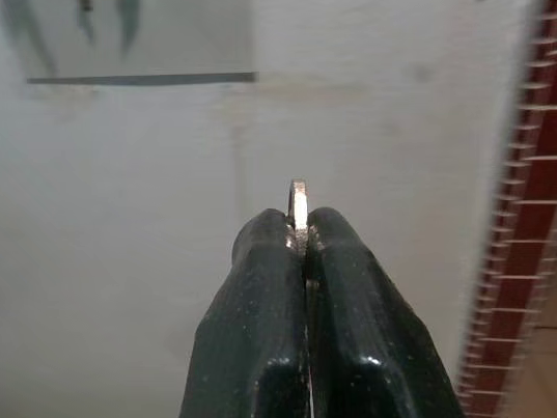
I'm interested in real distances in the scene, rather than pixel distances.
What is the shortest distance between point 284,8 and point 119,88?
0.212 metres

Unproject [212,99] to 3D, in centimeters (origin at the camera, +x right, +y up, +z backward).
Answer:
(-7.6, 12.5, -47.4)

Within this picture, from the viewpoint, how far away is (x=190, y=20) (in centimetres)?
43.6

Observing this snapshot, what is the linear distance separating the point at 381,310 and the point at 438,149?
436 mm

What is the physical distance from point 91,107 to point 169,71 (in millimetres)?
117

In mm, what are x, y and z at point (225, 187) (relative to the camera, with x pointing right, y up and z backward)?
(-67, 27, -528)

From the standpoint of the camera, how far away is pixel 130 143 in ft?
1.702

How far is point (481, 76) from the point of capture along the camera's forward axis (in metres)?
0.422

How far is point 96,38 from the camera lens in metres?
0.459

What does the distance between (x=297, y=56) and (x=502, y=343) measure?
431mm

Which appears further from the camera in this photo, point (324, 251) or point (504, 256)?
point (504, 256)

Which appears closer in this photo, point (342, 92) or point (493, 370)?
point (342, 92)

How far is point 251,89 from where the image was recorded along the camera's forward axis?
1.518 feet

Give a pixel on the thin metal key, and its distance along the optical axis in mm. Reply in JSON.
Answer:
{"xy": [299, 203], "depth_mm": 94}

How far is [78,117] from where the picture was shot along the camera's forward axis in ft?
1.680

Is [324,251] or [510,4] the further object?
[510,4]

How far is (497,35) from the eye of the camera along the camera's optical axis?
40.4 centimetres

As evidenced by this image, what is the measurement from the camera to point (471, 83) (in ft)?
1.400
